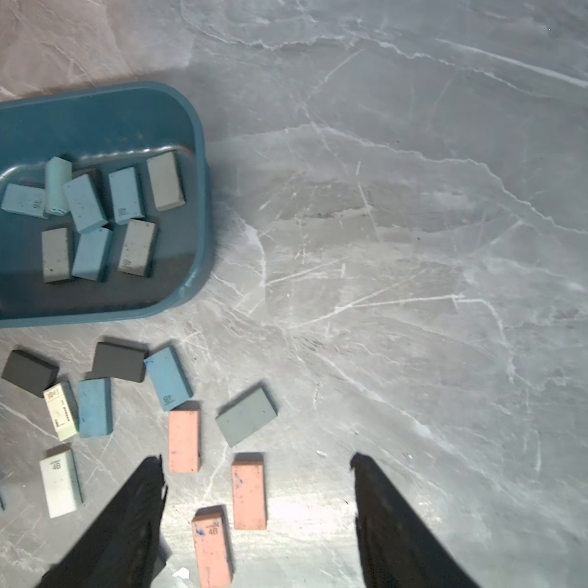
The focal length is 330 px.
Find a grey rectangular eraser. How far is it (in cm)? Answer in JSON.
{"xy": [28, 372], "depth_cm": 29.0}
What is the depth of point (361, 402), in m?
0.261
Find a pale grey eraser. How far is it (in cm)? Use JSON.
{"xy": [139, 233], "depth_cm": 28.8}
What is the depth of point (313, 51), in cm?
30.3
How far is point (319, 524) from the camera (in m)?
0.254
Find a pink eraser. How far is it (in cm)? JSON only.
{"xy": [185, 419], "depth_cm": 26.7}
